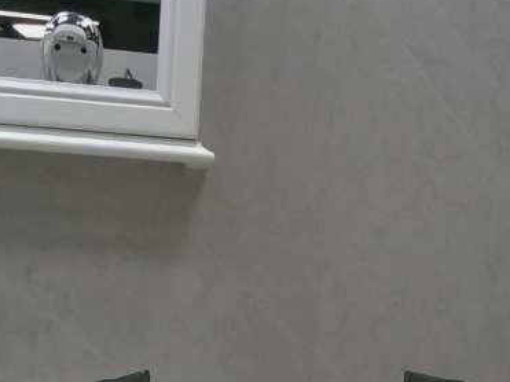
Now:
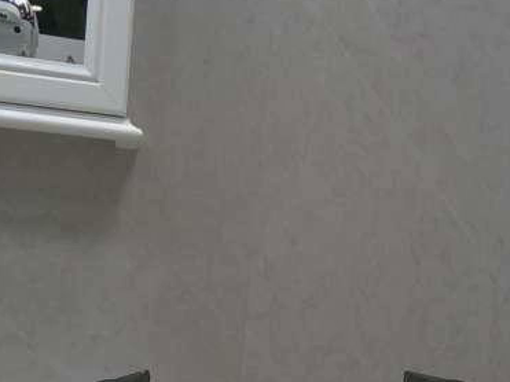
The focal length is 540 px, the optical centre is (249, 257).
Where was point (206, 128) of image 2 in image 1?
[275, 146]
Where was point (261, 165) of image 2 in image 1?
[330, 182]
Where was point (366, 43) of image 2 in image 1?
[437, 53]
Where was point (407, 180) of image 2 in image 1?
[482, 192]
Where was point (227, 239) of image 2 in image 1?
[296, 257]
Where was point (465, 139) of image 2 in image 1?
out of view
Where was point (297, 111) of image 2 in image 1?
[366, 126]
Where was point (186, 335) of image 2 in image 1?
[256, 354]
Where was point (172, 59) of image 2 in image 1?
[240, 79]
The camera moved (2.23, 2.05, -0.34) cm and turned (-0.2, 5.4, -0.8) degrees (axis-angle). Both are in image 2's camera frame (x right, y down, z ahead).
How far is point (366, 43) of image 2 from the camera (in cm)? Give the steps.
Match in image 1: (437, 53)
Lens distortion: small
With the camera's turn undone = (437, 53) rotated by (0.2, -5.4, 0.8) degrees = (385, 59)
Parallax in x = 385 - 366 = 19 px
Pixels from centre = 385 - 249 = 136 px
Depth = (focal length * move right - pixels from centre * move ahead) / parallax = (540 * 2.23 - 136 * (-0.34)) / 19 = (1204.2 - (-46.24)) / 19 = 1250.44 / 19 = 65.8 cm
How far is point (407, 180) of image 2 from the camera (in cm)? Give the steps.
Match in image 1: (482, 192)
Lens distortion: small
With the camera's turn undone = (482, 192) rotated by (0.2, -5.4, 0.8) degrees = (425, 195)
Parallax in x = 425 - 407 = 18 px
Pixels from centre = 425 - 249 = 176 px
Depth = (focal length * move right - pixels from centre * move ahead) / parallax = (540 * 2.23 - 176 * (-0.34)) / 18 = (1204.2 - (-59.84)) / 18 = 1264.04 / 18 = 70.2 cm
